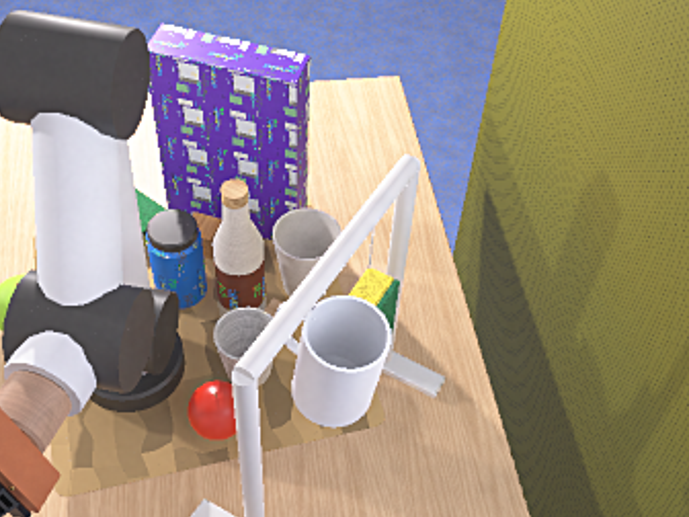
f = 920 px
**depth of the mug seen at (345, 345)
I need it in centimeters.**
The camera is 88.9 cm from the mug seen at (345, 345).

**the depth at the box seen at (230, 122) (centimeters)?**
Looks like 113.3 cm.

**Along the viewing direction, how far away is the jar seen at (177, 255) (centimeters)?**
It's roughly 111.6 cm from the lens.

